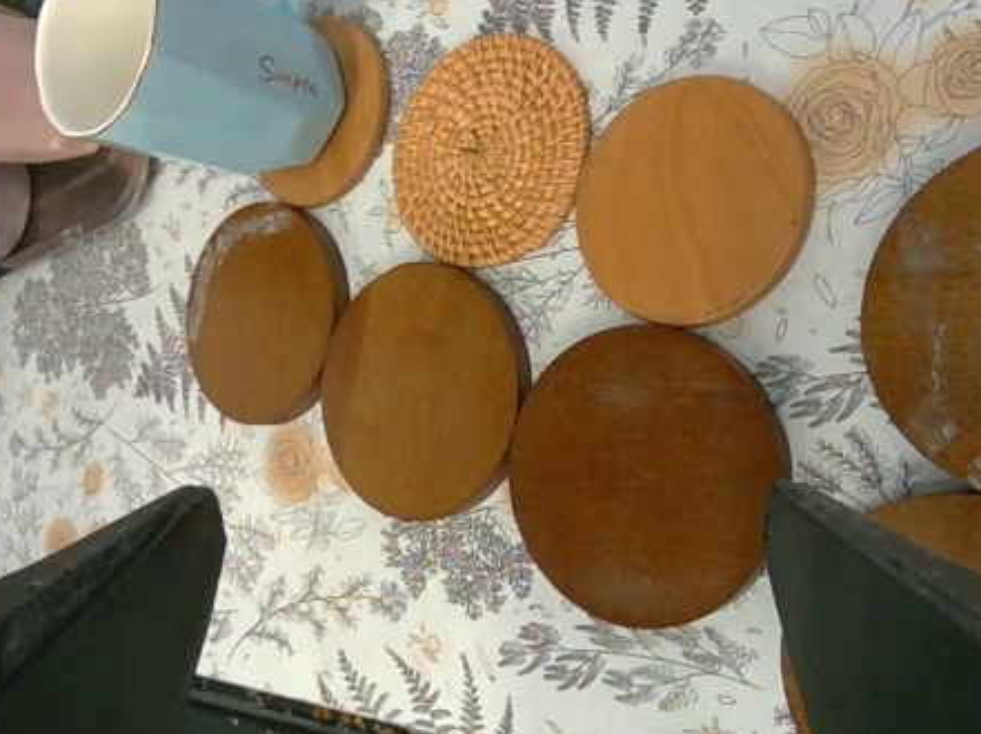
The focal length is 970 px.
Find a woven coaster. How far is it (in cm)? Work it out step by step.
Location: (497, 125)
Opposite edges: (460, 262), (521, 37)
Size in pixels = sqrt((521 - 460)^2 + (262 - 37)^2) = 233 px
Real size ≈ 9.5 cm
Distance from the camera = focal length * real size / size in pixels = 970 * 9.5 / 233 = 39.5 cm
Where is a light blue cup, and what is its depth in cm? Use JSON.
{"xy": [183, 65], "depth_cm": 35.9}
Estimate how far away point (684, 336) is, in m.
0.340
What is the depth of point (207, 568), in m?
0.142
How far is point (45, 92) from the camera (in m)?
0.384
